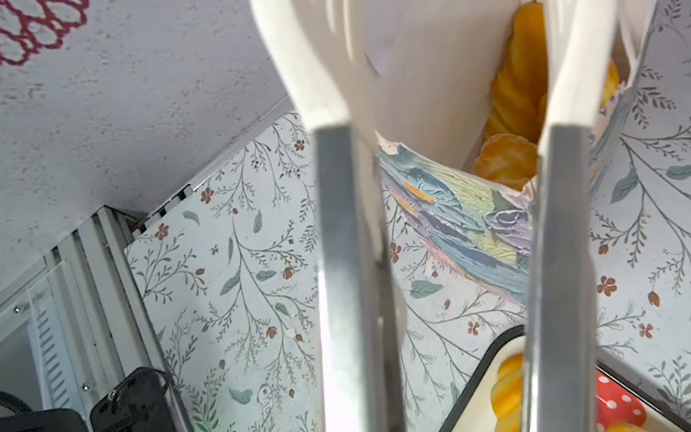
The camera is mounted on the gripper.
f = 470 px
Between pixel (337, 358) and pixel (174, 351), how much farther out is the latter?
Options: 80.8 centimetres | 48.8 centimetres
48.8 centimetres
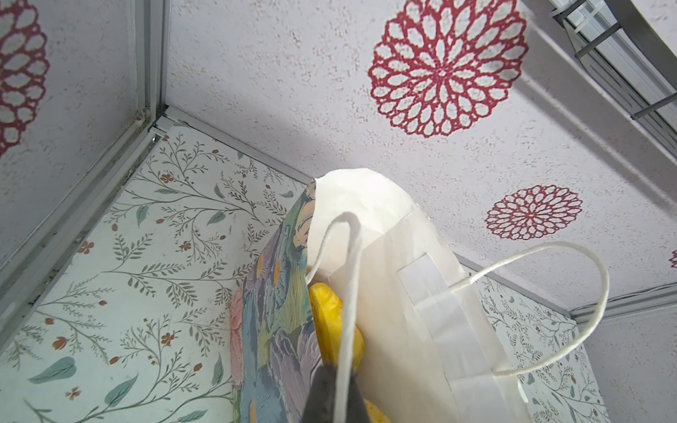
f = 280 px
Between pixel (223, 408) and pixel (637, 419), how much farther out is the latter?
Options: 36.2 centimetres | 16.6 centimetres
36.2 centimetres
